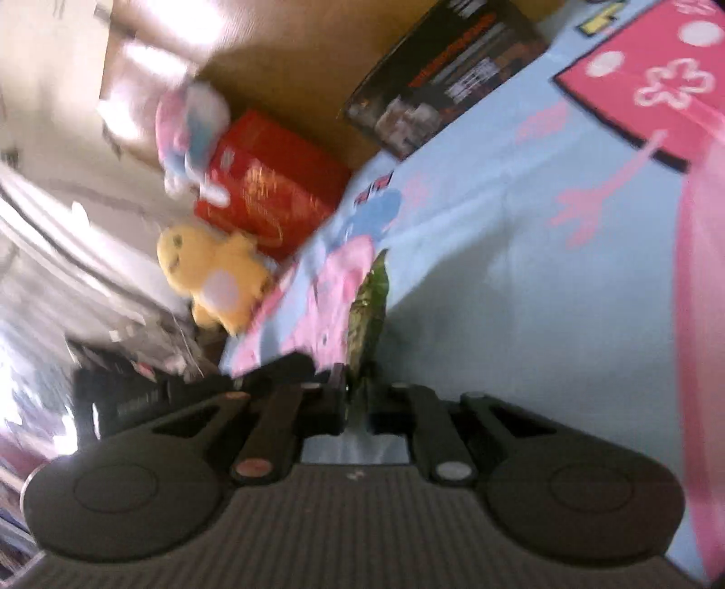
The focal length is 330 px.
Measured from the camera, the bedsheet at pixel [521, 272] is 120 millimetres away.
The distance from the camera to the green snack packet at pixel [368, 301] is 135 millimetres.
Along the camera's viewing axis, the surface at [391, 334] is 182 millimetres out.
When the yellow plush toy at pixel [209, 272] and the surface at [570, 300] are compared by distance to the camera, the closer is the surface at [570, 300].
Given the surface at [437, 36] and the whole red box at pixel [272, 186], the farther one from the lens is the whole red box at pixel [272, 186].
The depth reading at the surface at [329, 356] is 236 millimetres.
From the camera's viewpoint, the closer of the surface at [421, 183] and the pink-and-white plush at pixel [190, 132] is the surface at [421, 183].
